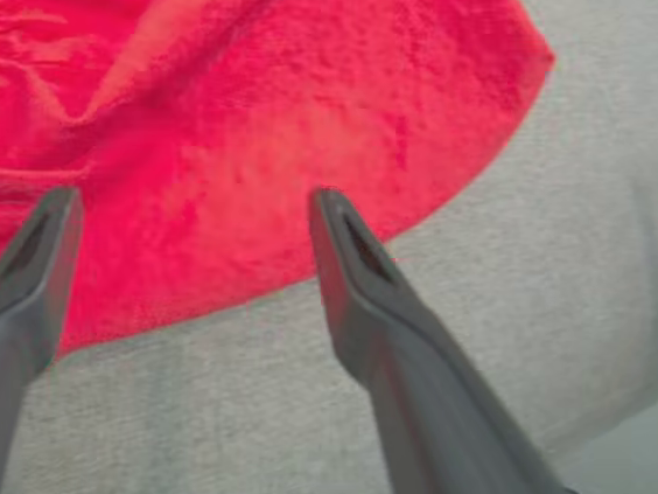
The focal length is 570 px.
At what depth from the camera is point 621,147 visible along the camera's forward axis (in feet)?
1.108

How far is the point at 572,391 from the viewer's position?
286 millimetres

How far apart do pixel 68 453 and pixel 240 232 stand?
3.42 inches

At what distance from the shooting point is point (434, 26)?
22.2 centimetres

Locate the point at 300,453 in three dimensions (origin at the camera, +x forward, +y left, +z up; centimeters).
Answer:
(21.0, 1.1, -7.1)

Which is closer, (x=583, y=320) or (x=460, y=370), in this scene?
(x=460, y=370)

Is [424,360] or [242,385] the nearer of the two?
[424,360]

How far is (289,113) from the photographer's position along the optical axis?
0.660 ft

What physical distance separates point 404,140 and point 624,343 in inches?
6.26

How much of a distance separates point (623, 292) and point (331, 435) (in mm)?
173

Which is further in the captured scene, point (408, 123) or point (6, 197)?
point (408, 123)

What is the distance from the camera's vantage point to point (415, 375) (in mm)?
79

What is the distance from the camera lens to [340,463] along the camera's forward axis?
0.714 feet

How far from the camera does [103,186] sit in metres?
0.165

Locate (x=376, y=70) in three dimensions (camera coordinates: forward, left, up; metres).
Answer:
(0.216, -0.017, 0.065)

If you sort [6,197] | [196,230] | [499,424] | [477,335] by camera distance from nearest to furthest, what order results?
1. [499,424]
2. [6,197]
3. [196,230]
4. [477,335]

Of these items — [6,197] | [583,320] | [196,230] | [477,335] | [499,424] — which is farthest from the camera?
[583,320]

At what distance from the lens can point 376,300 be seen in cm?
8.7

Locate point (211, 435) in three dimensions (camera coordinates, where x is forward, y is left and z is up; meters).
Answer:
(0.192, 0.038, -0.062)

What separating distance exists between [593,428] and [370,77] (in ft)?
0.597

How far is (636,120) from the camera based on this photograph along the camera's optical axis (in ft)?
1.155

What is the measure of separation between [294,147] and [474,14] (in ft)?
0.280

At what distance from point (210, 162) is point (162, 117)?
2.2 centimetres
